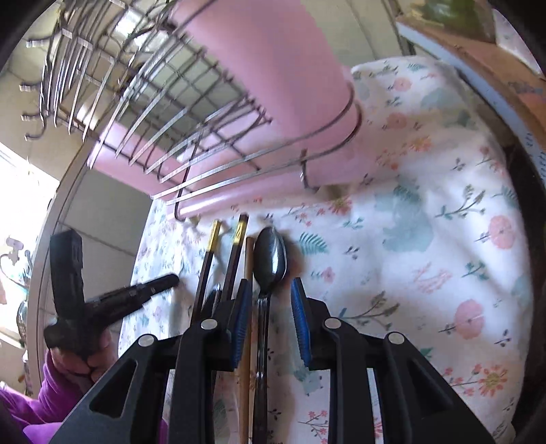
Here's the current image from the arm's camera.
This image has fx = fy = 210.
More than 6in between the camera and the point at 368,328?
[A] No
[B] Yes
A
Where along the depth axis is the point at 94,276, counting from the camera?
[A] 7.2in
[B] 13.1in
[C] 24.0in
C
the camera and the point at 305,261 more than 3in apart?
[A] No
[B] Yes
B
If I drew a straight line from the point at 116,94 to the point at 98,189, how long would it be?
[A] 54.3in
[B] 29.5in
B
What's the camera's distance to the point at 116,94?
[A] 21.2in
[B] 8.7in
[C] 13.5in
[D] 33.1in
D
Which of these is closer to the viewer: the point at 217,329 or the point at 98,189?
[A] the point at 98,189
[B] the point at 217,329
B
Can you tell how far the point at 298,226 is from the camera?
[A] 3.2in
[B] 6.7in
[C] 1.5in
B
